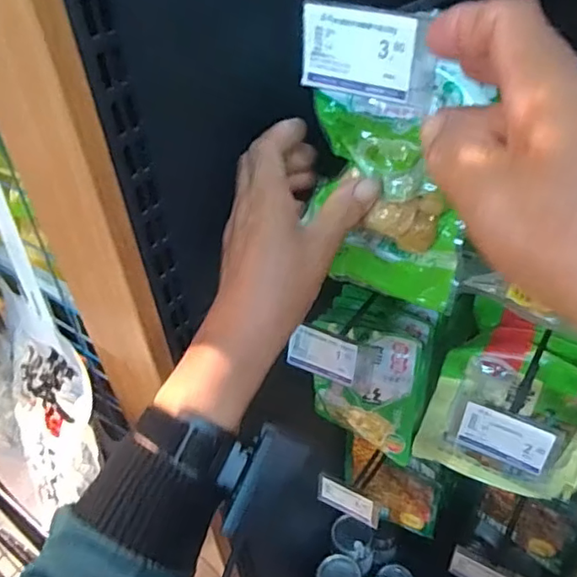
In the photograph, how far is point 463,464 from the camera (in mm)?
595

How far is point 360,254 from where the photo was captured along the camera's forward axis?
0.422 meters

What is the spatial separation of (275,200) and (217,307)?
0.076m

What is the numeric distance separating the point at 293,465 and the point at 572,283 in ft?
2.385

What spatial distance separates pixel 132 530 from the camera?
0.311 metres

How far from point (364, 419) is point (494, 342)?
0.505ft

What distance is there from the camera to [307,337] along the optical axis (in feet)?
1.606

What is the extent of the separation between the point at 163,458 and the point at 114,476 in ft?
0.104

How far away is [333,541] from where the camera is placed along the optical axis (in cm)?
87.0

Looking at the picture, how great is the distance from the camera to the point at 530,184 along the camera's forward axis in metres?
0.188

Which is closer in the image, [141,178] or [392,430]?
[141,178]

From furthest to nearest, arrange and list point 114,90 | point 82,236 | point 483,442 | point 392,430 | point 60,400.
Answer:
point 392,430 > point 60,400 > point 483,442 > point 82,236 > point 114,90

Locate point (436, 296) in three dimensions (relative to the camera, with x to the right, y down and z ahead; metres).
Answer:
(0.107, 0.006, 0.409)

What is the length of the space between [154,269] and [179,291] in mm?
33

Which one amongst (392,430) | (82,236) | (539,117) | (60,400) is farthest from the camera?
(392,430)

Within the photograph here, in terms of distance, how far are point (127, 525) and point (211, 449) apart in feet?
0.200

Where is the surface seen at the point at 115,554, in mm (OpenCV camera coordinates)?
(-94, 145, 303)

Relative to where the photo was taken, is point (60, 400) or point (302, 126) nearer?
point (302, 126)

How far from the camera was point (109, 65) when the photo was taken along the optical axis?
12.70 inches

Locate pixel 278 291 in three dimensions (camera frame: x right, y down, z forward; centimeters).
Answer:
(-0.6, 0.3, 35.2)

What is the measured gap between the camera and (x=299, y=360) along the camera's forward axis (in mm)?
500

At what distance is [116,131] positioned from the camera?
0.338 m

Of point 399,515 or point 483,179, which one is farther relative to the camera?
point 399,515
